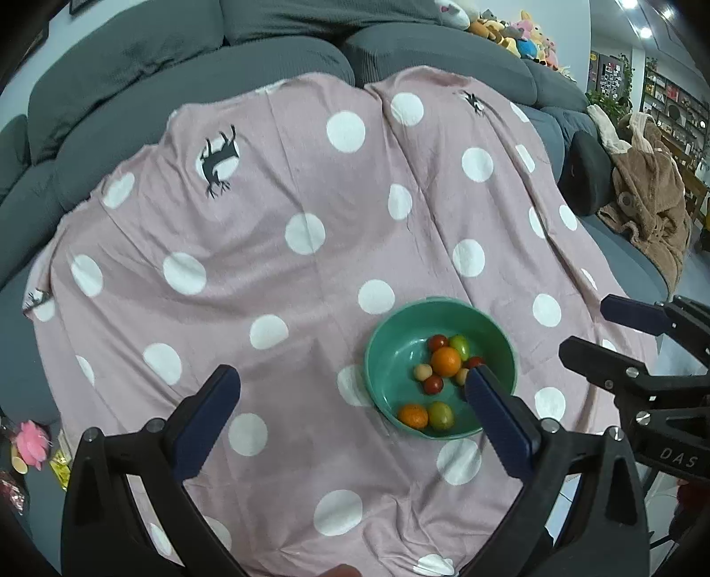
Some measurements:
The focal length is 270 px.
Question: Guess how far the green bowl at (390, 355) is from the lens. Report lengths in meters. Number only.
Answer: 0.400

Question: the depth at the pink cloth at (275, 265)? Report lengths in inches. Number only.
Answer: 16.5

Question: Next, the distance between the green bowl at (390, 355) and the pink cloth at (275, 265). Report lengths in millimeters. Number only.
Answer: 226

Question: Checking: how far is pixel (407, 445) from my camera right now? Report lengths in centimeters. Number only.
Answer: 31.7

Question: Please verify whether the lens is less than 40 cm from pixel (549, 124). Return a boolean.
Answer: False

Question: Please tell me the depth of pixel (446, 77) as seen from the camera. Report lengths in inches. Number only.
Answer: 18.1

